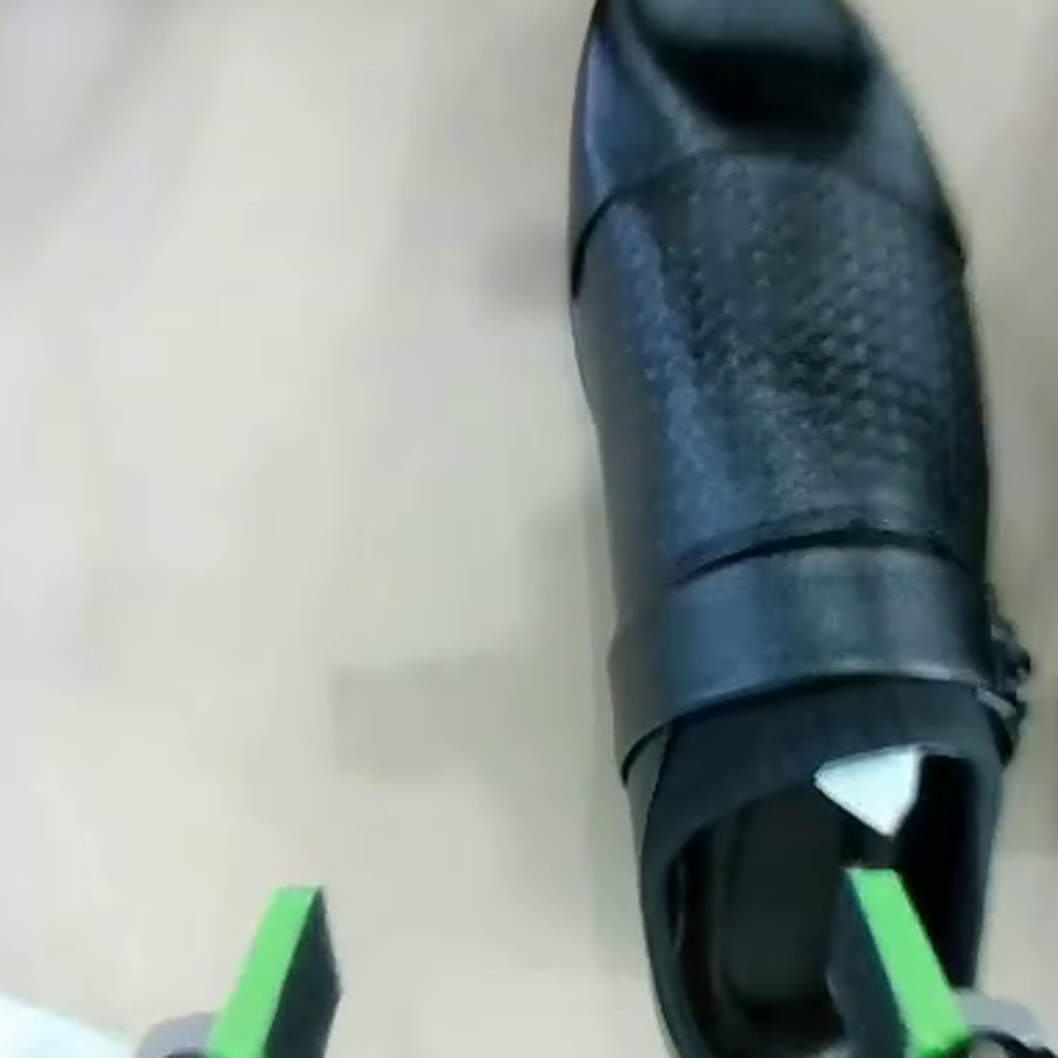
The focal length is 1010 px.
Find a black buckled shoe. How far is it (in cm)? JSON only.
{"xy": [815, 665], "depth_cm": 15.4}
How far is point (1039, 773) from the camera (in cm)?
25.2
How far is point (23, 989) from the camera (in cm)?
29.2
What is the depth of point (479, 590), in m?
0.245
